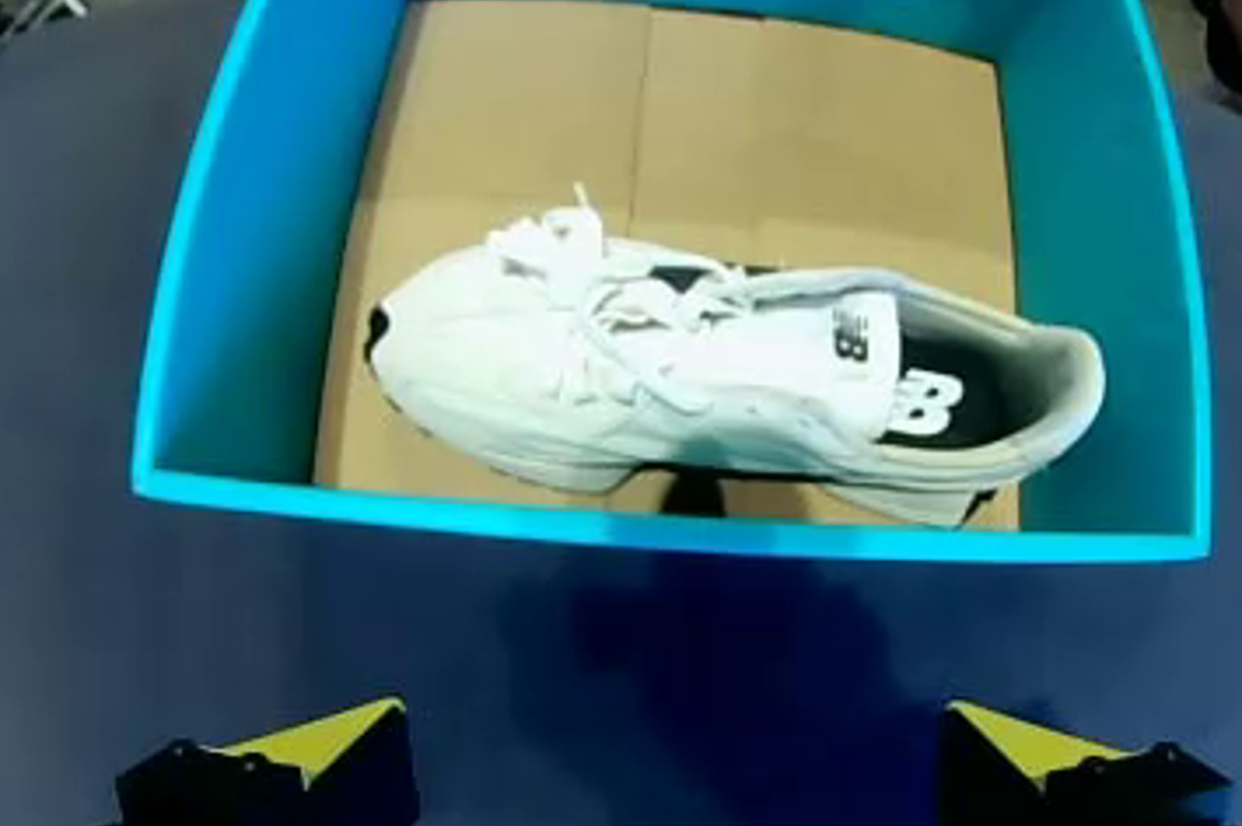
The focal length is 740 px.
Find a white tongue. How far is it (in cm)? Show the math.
Position in the image: (827, 355)
Endpoints: (732, 319), (899, 373)
Size in pixels = sqrt((899 - 732)^2 + (373 - 319)^2) = 176 px
Physical size: about 5.9 cm
Distance from the camera = focal length * physical size / size in pixels = 740 * 5.9 / 176 = 24.8 cm
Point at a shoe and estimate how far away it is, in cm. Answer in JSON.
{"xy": [579, 358], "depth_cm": 26.0}
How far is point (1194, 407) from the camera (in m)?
0.23
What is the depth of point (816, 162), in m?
0.36
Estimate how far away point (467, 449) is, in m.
0.29
